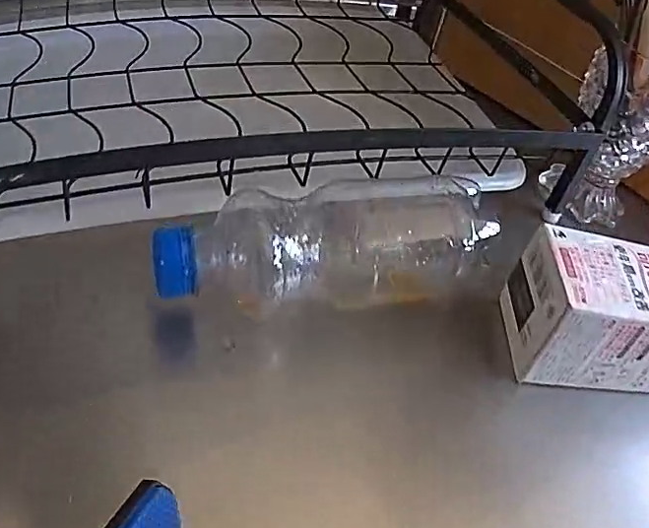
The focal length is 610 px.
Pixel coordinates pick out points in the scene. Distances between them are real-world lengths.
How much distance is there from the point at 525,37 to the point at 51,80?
13.53 inches

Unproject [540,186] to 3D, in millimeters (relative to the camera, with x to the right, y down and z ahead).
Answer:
(145, -54, 393)

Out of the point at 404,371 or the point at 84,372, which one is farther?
the point at 404,371

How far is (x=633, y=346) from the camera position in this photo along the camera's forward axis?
261 millimetres

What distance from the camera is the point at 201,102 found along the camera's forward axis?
0.337 metres

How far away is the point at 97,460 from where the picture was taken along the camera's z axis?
0.219 m

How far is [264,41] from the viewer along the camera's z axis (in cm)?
40.8

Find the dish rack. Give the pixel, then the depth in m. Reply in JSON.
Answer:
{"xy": [193, 94], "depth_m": 0.343}

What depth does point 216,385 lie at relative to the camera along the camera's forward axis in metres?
0.254

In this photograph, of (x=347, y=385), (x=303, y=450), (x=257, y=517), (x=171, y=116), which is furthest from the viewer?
(x=171, y=116)

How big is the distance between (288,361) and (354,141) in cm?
10.2

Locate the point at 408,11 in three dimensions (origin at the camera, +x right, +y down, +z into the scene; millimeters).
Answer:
(67, -223, 499)

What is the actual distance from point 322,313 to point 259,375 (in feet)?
0.159

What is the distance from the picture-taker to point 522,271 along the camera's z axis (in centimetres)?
29.5

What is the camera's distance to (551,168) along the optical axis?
0.379 m

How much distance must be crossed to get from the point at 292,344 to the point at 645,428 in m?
0.186

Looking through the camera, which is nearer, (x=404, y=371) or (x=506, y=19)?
(x=404, y=371)

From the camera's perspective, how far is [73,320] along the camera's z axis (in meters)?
0.265
